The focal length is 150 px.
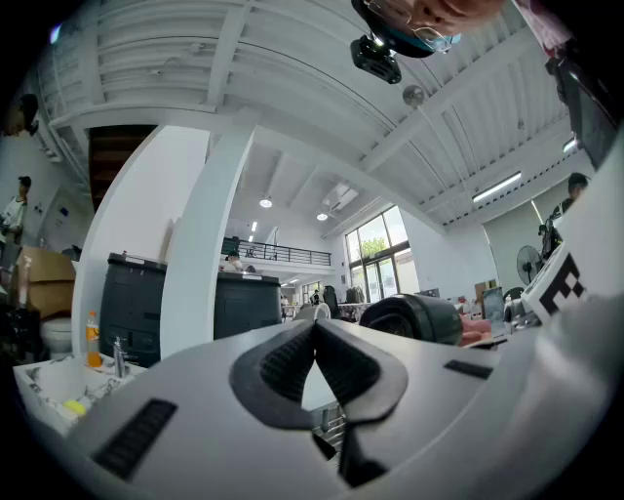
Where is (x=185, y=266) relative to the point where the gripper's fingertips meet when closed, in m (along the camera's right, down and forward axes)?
(-0.549, 0.023, 0.405)

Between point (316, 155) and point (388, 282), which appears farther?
point (388, 282)

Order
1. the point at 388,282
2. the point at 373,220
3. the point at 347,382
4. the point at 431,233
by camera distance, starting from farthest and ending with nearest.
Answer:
the point at 373,220 → the point at 388,282 → the point at 431,233 → the point at 347,382

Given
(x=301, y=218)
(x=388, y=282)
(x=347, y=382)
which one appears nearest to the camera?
(x=347, y=382)

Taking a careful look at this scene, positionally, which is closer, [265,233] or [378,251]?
[378,251]

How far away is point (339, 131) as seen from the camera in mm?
1381

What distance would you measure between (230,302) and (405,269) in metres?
5.627

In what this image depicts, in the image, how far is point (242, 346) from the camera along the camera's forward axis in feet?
0.211

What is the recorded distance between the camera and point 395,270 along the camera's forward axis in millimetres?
5124

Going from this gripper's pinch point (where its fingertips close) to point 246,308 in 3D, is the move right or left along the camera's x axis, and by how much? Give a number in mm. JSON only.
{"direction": "left", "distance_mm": 420}

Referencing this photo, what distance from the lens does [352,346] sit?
69 mm

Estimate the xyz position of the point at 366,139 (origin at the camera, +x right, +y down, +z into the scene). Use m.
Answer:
(0.639, -1.292, 1.452)

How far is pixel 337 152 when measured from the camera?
4.952ft

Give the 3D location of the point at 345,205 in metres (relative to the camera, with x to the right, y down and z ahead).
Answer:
(1.506, -1.918, 6.377)

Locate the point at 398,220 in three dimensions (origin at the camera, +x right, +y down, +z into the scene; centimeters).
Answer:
(330.9, -107.6, 513.4)

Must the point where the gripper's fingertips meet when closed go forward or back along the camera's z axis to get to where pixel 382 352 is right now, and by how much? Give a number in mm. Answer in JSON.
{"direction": "back", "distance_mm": 51}

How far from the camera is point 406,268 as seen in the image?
4.813 metres

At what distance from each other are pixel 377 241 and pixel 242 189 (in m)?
6.200

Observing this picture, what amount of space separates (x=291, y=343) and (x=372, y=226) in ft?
21.924

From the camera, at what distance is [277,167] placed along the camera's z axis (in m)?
4.578

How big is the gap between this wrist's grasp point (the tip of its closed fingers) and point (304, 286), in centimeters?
744.6

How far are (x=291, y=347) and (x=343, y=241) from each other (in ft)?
24.038

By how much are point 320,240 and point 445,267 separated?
5489mm

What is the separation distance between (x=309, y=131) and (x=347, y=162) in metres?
0.555

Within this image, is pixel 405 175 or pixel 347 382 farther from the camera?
pixel 405 175

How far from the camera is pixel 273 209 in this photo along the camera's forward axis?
21.532 feet

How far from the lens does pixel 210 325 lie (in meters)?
0.538
